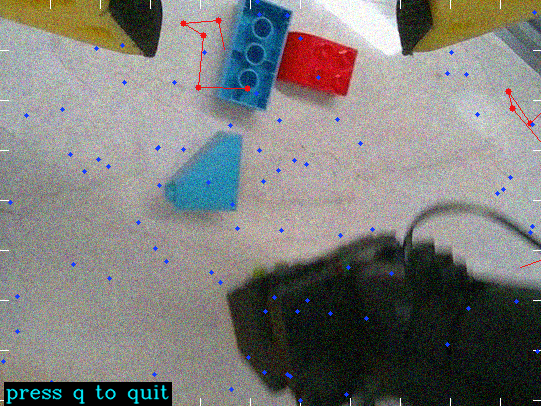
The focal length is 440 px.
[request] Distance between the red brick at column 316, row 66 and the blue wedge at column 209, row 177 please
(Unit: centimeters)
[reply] 10.0 centimetres
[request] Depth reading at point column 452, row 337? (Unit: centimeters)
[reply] 14.0 centimetres
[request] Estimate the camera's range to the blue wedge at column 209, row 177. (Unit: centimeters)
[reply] 26.6 centimetres
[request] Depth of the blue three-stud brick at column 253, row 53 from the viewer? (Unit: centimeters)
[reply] 27.0 centimetres
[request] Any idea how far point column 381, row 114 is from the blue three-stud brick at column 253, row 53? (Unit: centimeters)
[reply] 10.9 centimetres
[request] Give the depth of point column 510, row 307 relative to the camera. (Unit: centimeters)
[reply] 13.2 centimetres
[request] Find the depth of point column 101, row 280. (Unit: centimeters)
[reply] 29.3 centimetres
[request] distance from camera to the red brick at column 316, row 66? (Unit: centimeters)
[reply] 28.1 centimetres
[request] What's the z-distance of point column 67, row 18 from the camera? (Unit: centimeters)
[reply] 7.2 centimetres
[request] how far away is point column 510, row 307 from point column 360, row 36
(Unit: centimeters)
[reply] 22.8 centimetres
